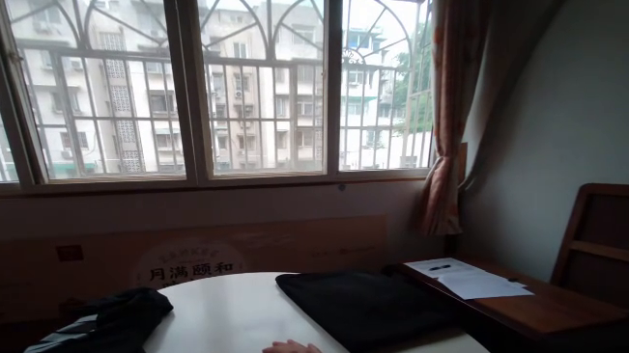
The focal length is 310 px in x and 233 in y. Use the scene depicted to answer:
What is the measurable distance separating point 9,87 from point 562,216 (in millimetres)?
2436

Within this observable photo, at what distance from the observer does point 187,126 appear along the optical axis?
1469 millimetres

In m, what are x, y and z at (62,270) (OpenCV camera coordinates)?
(-1.206, 0.583, 1.240)

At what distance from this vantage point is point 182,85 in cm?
145.5

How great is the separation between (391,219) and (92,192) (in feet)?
5.766

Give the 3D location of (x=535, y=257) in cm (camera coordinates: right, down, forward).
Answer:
(104.2, 52.3, 159.1)

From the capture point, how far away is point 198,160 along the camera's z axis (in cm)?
151.1

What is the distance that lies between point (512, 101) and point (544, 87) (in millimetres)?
167

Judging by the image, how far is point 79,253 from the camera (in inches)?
49.45

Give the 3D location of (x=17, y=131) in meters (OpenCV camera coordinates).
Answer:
(-1.236, -0.262, 1.174)

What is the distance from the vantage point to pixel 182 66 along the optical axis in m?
1.446

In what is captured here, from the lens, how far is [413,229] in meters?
2.029

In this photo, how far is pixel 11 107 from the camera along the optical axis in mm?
1161

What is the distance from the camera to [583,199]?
1.491 metres

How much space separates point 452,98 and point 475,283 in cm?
123.5

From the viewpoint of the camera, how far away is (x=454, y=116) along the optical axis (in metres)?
1.876
